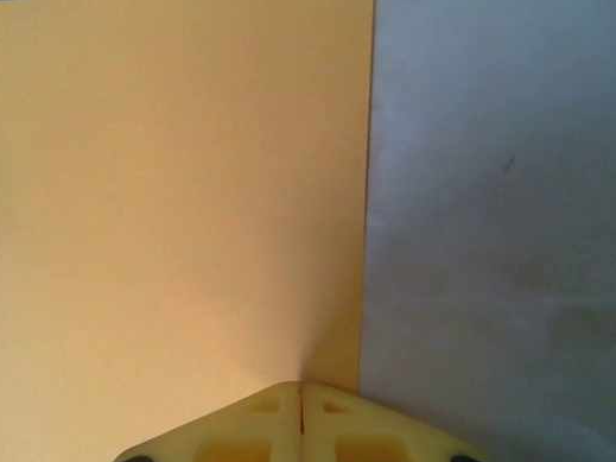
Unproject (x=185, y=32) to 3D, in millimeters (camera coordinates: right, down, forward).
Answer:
(-21, -34, 80)

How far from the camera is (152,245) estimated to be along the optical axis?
0.10m

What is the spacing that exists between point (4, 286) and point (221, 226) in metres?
0.09

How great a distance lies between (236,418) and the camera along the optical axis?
0.07m

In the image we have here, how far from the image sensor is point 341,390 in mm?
88

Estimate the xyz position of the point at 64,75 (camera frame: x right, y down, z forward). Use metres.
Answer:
(-0.054, -0.034, 0.101)

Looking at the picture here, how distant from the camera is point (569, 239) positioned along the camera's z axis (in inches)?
2.28

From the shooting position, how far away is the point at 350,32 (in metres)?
0.06

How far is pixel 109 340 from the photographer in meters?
0.12

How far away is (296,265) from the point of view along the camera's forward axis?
0.273ft

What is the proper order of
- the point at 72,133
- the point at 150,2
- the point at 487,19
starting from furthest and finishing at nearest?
1. the point at 72,133
2. the point at 150,2
3. the point at 487,19

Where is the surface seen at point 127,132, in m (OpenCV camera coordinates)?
(-0.038, -0.021, 0.096)

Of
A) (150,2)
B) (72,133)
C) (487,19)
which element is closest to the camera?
(487,19)

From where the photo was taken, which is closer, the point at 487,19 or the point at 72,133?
the point at 487,19

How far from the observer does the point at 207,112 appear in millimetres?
83

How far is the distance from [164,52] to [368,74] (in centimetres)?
4.1

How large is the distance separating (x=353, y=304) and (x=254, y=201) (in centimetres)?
2.5

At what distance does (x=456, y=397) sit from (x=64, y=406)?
0.407 ft

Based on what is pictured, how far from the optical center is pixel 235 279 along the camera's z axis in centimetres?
9.3

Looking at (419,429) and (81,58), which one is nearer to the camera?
(419,429)

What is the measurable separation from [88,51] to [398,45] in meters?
0.07

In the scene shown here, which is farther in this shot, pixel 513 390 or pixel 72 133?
pixel 72 133
